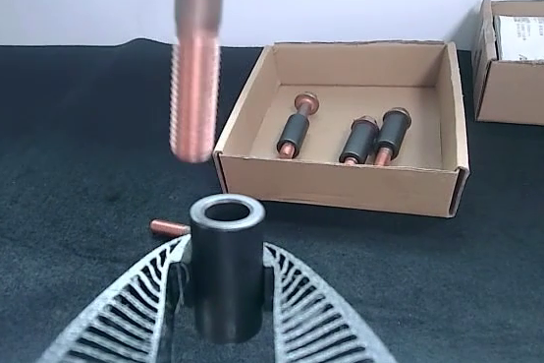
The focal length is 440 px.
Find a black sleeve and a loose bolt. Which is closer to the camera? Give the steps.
Black sleeve: at (227, 270), depth ≈ 11.4 cm
Loose bolt: at (169, 227), depth ≈ 30.0 cm
Depths: 11.4 < 30.0
Closer: black sleeve
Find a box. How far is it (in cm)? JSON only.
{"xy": [338, 181], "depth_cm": 27.6}
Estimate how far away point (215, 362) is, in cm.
24.0
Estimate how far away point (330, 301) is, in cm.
10.2
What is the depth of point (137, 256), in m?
0.296
